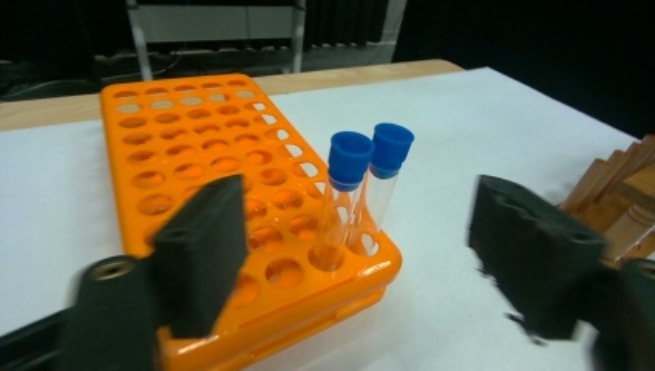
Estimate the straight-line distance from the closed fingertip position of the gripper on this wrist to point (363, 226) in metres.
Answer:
0.05

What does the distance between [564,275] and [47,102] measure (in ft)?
1.51

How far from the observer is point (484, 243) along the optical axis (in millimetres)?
90

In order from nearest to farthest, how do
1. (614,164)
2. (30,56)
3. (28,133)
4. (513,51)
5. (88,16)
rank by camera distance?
1. (614,164)
2. (28,133)
3. (513,51)
4. (30,56)
5. (88,16)

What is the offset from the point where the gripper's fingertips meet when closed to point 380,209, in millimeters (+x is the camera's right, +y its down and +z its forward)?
(15, 4, 45)

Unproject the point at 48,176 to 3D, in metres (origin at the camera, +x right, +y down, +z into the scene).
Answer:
(-0.209, -0.007, 0.249)

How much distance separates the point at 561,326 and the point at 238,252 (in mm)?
77

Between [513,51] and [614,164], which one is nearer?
[614,164]

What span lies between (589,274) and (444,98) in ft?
1.44

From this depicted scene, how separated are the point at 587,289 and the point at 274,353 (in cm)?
14.2

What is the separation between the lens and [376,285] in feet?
0.56

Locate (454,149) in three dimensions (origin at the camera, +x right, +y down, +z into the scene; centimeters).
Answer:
(13.8, -4.0, 36.4)

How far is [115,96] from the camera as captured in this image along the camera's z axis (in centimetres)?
26.0

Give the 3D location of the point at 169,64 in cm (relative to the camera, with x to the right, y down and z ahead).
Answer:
(-86.6, -66.6, 182.2)

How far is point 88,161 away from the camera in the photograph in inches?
10.57

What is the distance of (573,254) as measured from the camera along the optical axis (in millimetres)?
65

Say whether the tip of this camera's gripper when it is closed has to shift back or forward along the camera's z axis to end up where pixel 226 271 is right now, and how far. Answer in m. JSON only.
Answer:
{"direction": "back", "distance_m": 0.032}

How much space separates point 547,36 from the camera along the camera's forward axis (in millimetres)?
925

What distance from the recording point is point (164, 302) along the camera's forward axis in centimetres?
6.8

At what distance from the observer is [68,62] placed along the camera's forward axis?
1.36 m

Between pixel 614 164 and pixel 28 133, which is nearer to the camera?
pixel 614 164

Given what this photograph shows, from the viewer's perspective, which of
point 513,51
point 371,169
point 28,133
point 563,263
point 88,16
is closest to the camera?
point 563,263

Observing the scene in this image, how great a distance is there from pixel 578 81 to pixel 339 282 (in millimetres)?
1010

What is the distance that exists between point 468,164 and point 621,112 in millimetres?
727

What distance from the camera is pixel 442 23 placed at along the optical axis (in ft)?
4.16

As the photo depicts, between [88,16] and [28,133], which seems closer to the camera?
[28,133]

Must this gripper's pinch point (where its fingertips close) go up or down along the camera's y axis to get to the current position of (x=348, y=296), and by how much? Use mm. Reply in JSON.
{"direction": "down", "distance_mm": 45}
